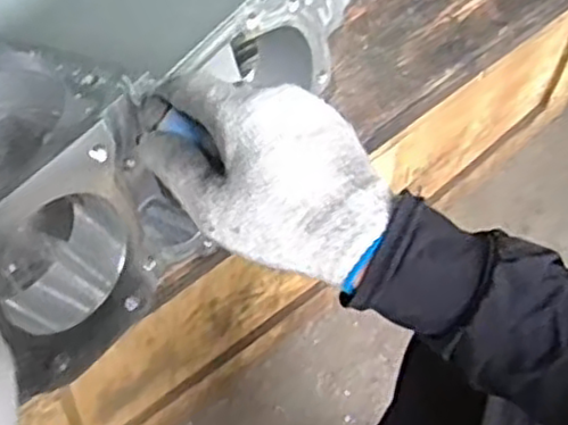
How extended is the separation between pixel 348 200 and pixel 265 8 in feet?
0.625

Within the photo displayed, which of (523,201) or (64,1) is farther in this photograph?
(523,201)

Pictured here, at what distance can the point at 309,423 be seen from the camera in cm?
105.5

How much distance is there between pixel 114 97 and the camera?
43.2cm

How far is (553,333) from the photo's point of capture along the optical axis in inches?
14.15

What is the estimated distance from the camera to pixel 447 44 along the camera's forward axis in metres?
0.741

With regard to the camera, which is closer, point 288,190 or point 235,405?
point 288,190

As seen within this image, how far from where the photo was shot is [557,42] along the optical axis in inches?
47.43

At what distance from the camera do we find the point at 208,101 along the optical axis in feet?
1.275

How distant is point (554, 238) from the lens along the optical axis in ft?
3.885

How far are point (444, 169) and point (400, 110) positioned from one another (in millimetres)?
476

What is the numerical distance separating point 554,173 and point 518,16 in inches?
20.87

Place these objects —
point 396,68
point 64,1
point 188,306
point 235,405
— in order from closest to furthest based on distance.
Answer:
point 64,1, point 396,68, point 188,306, point 235,405

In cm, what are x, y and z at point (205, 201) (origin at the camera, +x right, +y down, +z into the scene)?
(-3.9, -0.5, 37.8)

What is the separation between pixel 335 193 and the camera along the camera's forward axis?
370mm

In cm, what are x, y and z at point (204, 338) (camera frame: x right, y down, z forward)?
(-9.7, 15.2, 93.5)

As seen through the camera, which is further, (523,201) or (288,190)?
(523,201)

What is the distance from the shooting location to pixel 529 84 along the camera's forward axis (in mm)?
1235

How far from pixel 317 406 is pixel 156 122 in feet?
2.438

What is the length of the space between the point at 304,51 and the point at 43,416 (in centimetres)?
44.4

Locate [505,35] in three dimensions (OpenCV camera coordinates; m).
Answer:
(0.206, -0.166, 0.756)

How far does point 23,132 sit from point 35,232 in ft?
0.236

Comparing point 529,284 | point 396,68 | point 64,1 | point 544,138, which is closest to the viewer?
point 529,284
